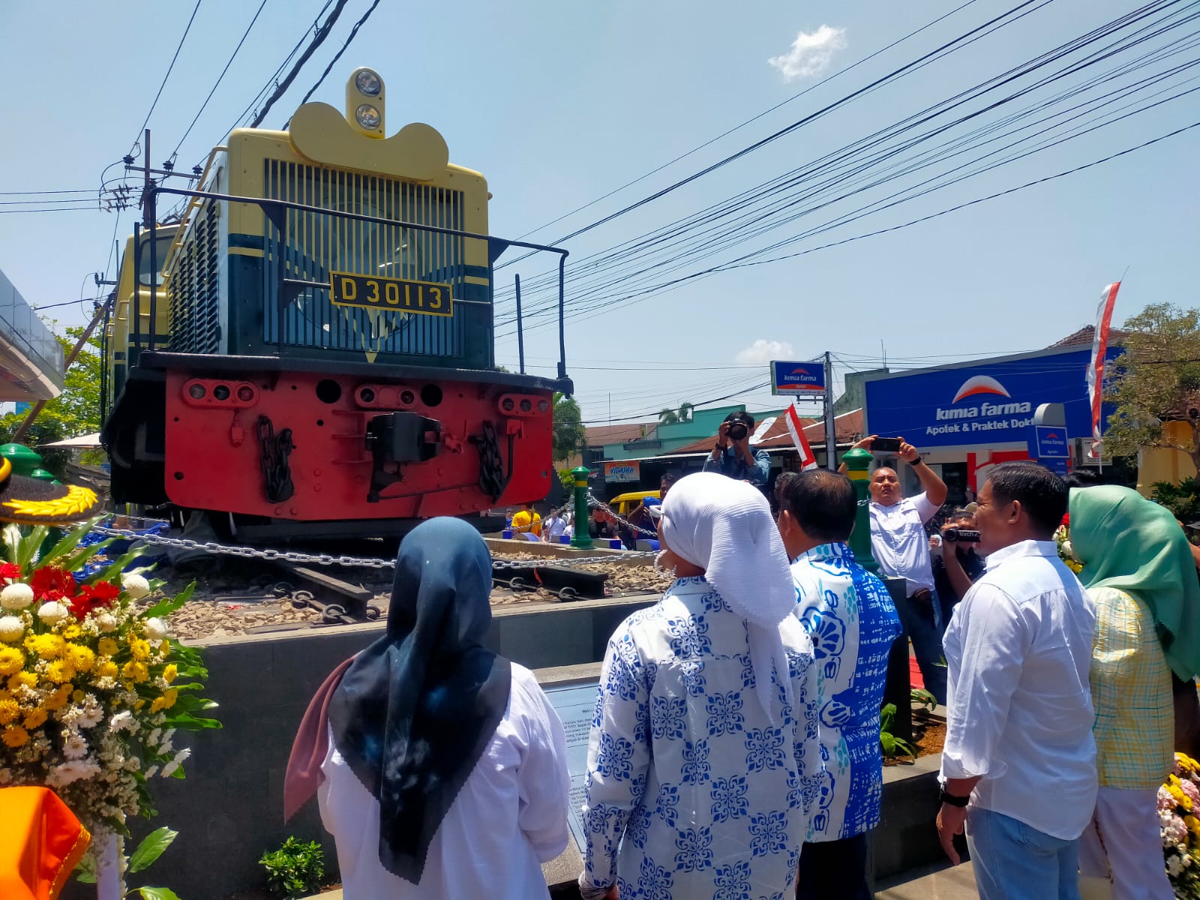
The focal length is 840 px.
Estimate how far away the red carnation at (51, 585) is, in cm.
192.2
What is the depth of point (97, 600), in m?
1.939
